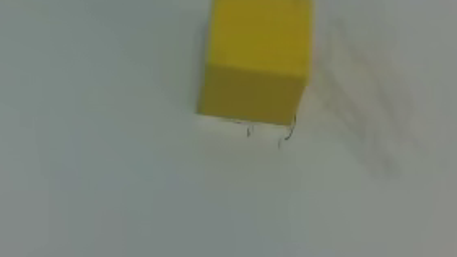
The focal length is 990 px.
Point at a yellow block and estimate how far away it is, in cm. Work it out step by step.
Pixel: (259, 34)
Edge pixels: (207, 47), (309, 59)
Apparent size = √((309 - 207)² + (59 - 47)²) = 103 px
Actual size ≈ 3.2 cm
Distance = focal length · actual size / apparent size = 990 · 3.2 / 103 = 30.8 cm
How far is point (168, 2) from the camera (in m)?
0.369
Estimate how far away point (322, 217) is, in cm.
32.4
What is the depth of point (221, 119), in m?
0.342
